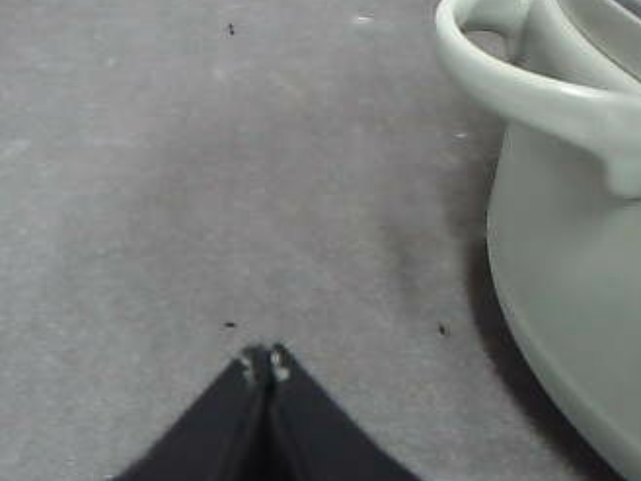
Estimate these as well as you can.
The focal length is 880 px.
Which one is closer to the lens, point column 575, row 339 or point column 76, row 57, in this image? point column 575, row 339
Point column 497, row 326 and point column 236, row 205: which is further from the camera? point column 236, row 205
Depth reading at point column 324, row 365? Roughly is fine. Say it as you would aloud. two hundred ninety-four millimetres
Please estimate how far point column 575, row 339 lies from point column 324, row 365. Roughly is fine. Say it as you would aloud. eighty-seven millimetres
How far is point column 585, row 341 from me, looking through this camera? Roughly is fine. Say it as you would aloud. two hundred thirty-five millimetres
